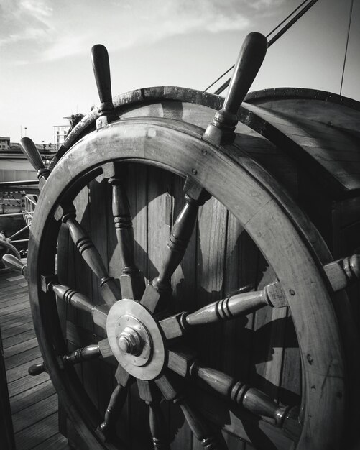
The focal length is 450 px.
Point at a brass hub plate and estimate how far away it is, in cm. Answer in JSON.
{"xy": [146, 333], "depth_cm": 103.7}
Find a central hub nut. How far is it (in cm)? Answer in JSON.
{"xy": [131, 341], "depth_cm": 104.1}
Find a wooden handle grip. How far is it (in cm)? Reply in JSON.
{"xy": [237, 90], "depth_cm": 84.0}
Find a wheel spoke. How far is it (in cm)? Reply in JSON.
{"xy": [124, 237], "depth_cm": 107.0}
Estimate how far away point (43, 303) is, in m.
1.30
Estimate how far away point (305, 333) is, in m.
0.80
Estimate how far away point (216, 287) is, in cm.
105.5
